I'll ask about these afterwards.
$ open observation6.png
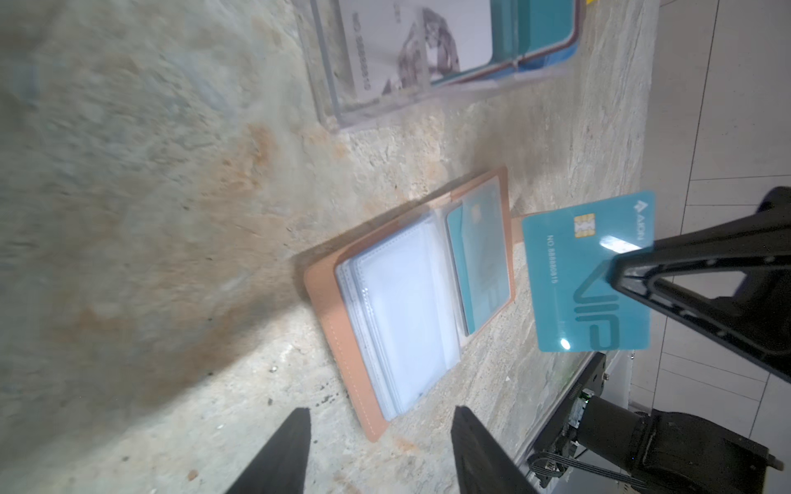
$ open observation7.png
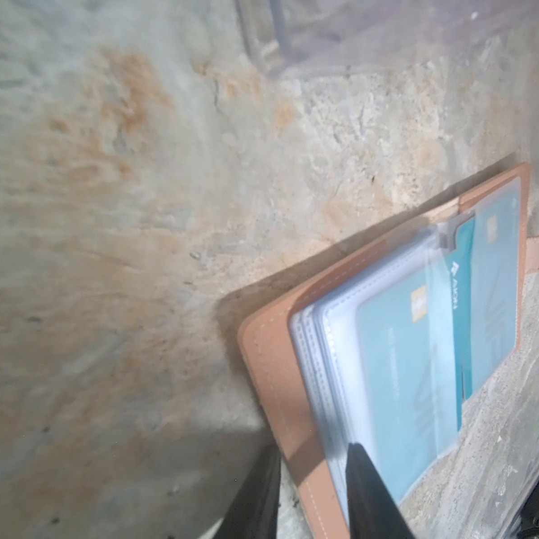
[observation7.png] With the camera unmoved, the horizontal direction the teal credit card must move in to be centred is left.
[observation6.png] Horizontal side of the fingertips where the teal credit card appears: right
